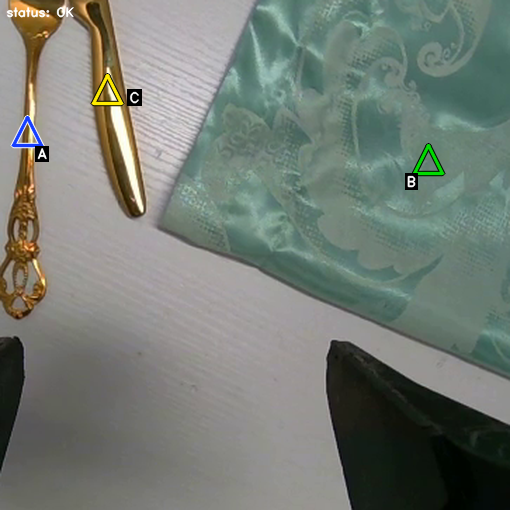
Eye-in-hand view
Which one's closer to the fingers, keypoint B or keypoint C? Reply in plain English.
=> closer: keypoint C
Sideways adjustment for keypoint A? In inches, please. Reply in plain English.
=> 3 inches left.
